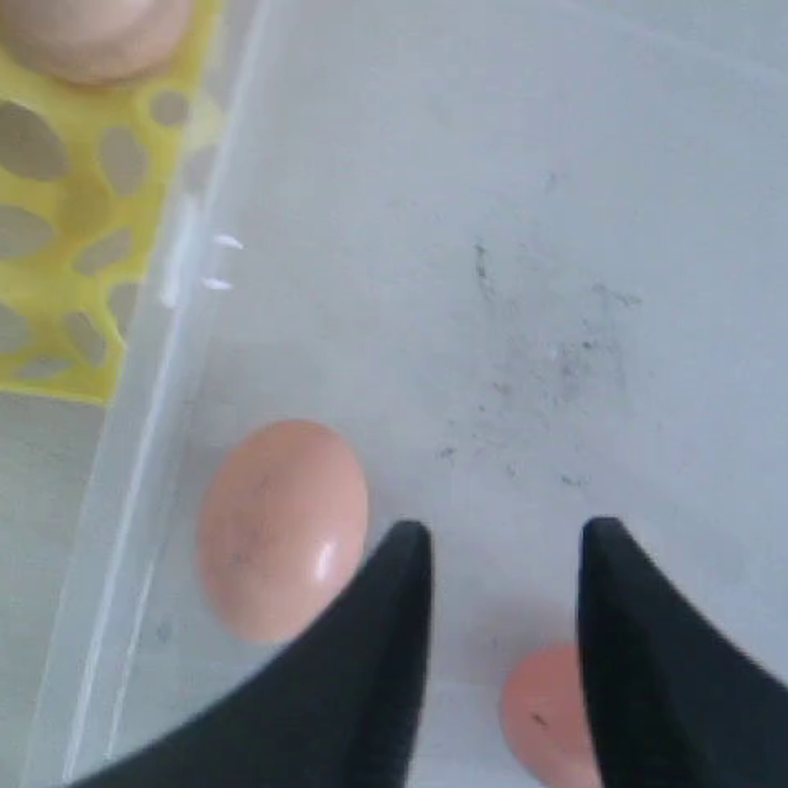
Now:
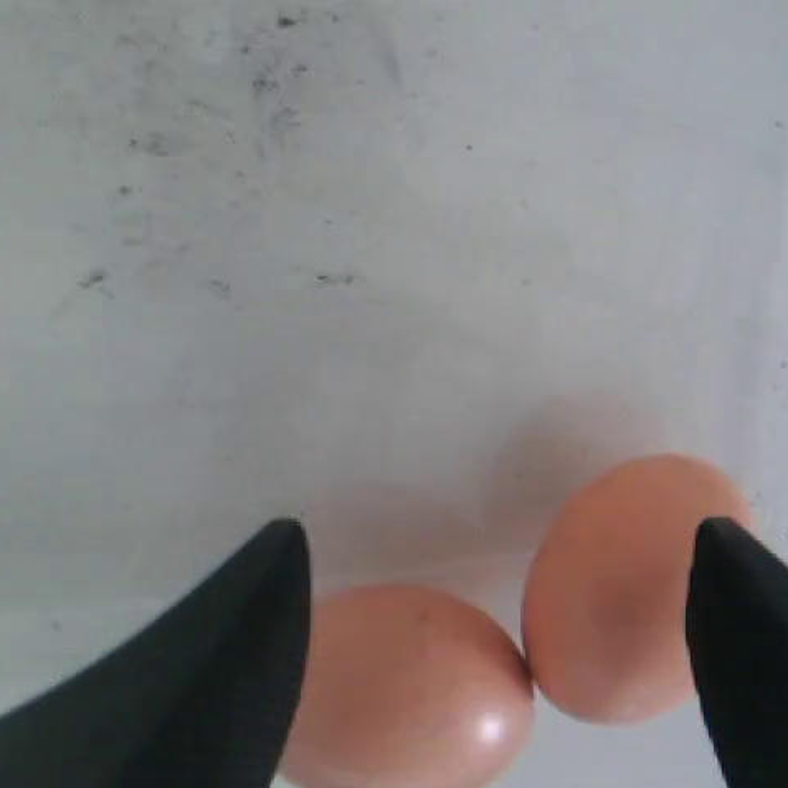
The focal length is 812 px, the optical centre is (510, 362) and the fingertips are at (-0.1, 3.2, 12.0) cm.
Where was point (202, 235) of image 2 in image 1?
[512, 441]
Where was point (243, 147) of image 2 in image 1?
[548, 400]
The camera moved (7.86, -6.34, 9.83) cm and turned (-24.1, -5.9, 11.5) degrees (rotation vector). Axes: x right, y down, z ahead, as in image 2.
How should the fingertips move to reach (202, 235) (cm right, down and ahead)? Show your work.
Match in image 1: (512, 441)
Lens distortion: small
With the camera's turn undone = (512, 441) rotated by (24.1, 5.9, -11.5) degrees = (579, 80)
Parallax in x = 579 - 202 = 377 px
Pixels from centre = 579 - 510 = 69 px
Depth = (focal length × move right - pixels from centre × move ahead) / parallax = (812 × 7.86 - 69 × 9.83) / 377 = (6382.32 - 678.27) / 377 = 5704.05 / 377 = 15.1 cm
Right of the camera = (x - centre x) × depth / focal length = (202 - 510) × 15.1 / 812 = -5.7 cm
Down from the camera = (y - centre y) × depth / focal length = (235 - 362) × 15.1 / 812 = -2.4 cm
From the fingertips = (right, down, depth) - fingertips = (-5.7, -2.4, 15.1) - (-0.1, 3.2, 12.0) = (-5.6, -5.6, 3.1) cm
Is that point where the fingertips would close? no
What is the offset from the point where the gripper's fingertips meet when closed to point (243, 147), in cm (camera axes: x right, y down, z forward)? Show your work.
Match in image 1: (548, 400)
Lens distortion: small
With the camera's turn undone = (548, 400) rotated by (24.1, 5.9, -11.5) degrees = (610, 26)
Parallax in x = 610 - 243 = 367 px
Pixels from centre = 610 - 510 = 100 px
Depth = (focal length × move right - pixels from centre × move ahead) / parallax = (812 × 7.86 - 100 × 9.83) / 367 = (6382.32 - 983) / 367 = 5399.32 / 367 = 14.7 cm
Right of the camera = (x - centre x) × depth / focal length = (243 - 510) × 14.7 / 812 = -4.8 cm
Down from the camera = (y - centre y) × depth / focal length = (147 - 362) × 14.7 / 812 = -3.9 cm
From the fingertips = (right, down, depth) - fingertips = (-4.8, -3.9, 14.7) - (-0.1, 3.2, 12.0) = (-4.7, -7.1, 2.7) cm
Is that point where the fingertips would close? no
